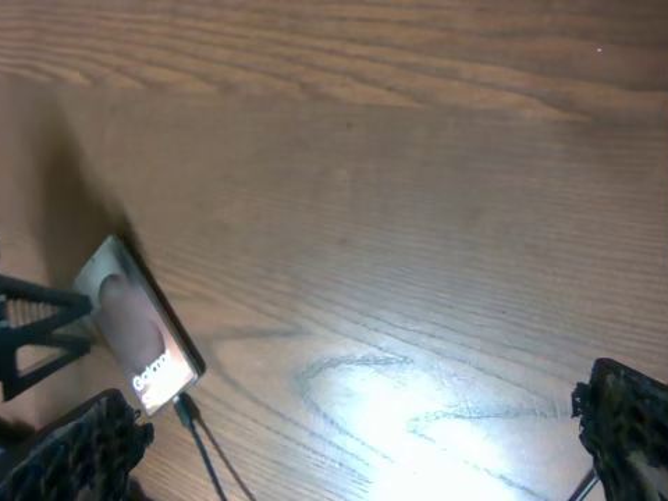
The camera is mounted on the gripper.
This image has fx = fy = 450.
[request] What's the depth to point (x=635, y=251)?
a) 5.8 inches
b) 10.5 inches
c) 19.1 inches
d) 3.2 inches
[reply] b
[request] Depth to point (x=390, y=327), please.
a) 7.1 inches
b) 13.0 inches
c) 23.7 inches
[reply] b
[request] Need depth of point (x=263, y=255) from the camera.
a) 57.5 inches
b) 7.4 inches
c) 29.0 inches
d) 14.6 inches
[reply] d
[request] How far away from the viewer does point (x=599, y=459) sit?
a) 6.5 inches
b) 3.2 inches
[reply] b
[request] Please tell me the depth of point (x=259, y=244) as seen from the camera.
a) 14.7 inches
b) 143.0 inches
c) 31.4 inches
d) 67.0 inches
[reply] a
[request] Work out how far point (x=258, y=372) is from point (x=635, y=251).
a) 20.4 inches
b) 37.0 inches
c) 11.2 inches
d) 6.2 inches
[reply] c
